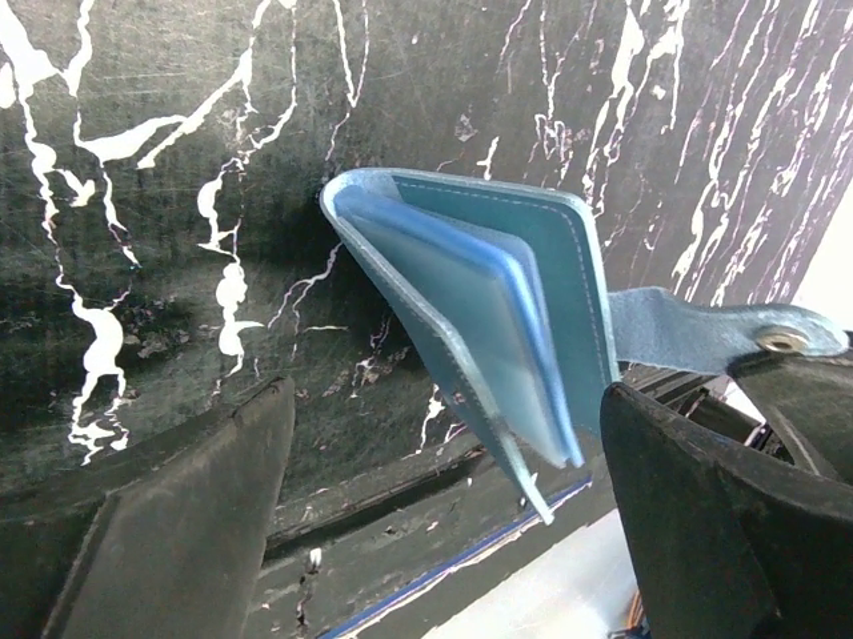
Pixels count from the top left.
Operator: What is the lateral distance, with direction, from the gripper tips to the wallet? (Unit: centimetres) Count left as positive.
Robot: -0.7
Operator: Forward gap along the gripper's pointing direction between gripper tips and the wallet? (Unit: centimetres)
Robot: 1.3
